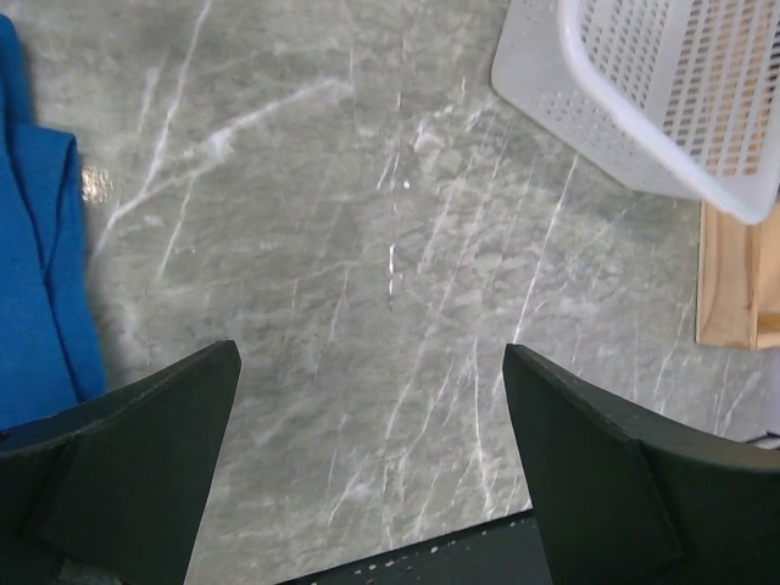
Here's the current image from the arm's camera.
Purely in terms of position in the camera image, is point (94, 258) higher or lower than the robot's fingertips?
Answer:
In the camera image, point (94, 258) appears higher than the robot's fingertips.
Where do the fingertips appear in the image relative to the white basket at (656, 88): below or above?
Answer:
In the image, the fingertips are below the white basket at (656, 88).
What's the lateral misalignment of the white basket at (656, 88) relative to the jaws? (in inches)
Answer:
Around 10.0in right.
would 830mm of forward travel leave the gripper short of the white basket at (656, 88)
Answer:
No
